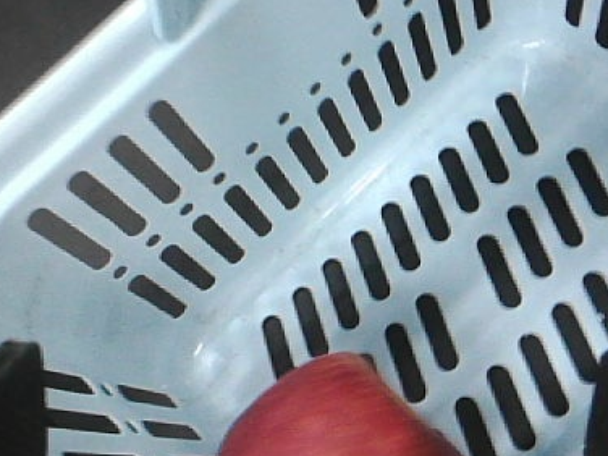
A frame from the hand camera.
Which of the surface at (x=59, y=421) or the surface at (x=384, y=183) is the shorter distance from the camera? I'd say the surface at (x=59, y=421).
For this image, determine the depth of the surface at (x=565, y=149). The camera is 13.4 in from the surface at (x=565, y=149).
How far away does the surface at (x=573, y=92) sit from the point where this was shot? 13.7 in, roughly.
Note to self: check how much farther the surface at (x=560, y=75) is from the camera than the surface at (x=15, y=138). 4.7 in, approximately.
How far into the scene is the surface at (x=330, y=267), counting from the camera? Roughly 13.8 in.
